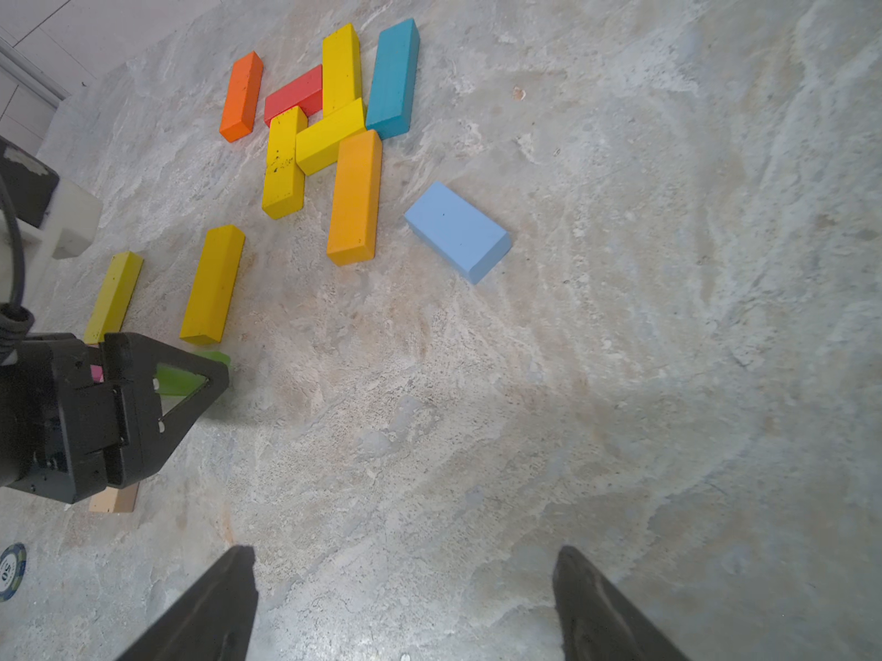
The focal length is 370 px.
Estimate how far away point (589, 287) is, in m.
0.183
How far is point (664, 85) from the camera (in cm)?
19.8
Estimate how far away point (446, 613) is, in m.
0.168
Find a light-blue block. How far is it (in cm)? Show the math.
Pixel: (468, 239)
Edge pixels: (438, 252), (476, 209)
Span in the image = sqrt((476 - 438)^2 + (252 - 209)^2) = 57 px
Physical span: about 3.0 cm
Depth = focal length * physical span / span in the image = 370 * 3.0 / 57 = 19.5 cm
